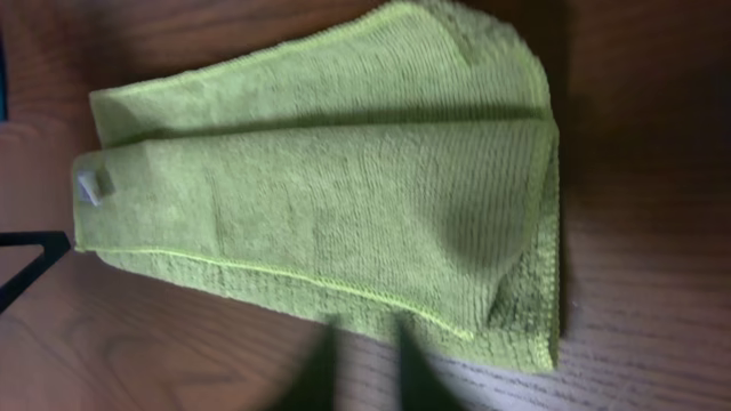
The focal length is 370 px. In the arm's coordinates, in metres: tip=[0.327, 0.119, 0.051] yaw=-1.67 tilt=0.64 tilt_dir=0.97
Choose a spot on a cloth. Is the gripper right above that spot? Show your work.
Cloth: pixel (326, 170)
Spot straight below the gripper: (430, 287)
Offset right in the picture ≈ -0.044 m
Offset up in the picture ≈ 0.040 m
Picture right, in the arm's axes = (cos(yaw), sin(yaw)) = (cos(-1.67), sin(-1.67)) = (-0.099, -0.995)
Picture up, in the arm's axes = (-sin(yaw), cos(yaw)) = (0.995, -0.099)
Move = offset right × picture right + offset up × picture up = -0.044 × (-0.099, -0.995) + 0.040 × (0.995, -0.099) = (0.044, 0.040) m
Target = tip + move = (0.327, 0.119) + (0.044, 0.040) = (0.371, 0.159) m
Distance to move = √(0.044² + 0.040²) = 0.059 m
Lined up (within 0.02 m)? 0.059 ≥ 0.02, so no
